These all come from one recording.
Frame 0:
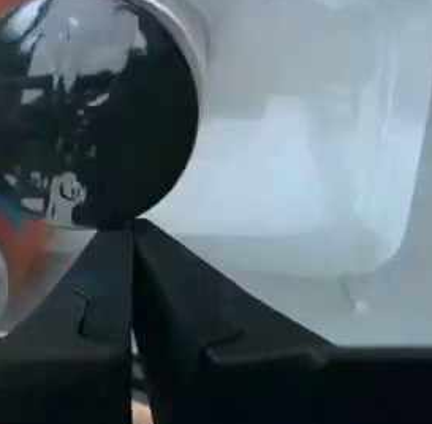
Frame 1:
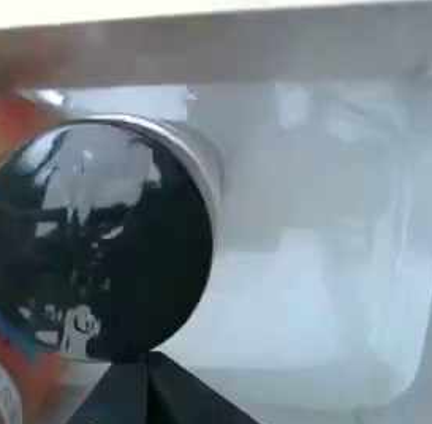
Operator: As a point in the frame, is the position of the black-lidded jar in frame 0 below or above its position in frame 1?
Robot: Above
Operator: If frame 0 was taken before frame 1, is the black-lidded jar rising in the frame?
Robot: No
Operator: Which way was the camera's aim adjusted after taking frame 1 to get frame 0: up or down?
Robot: Down
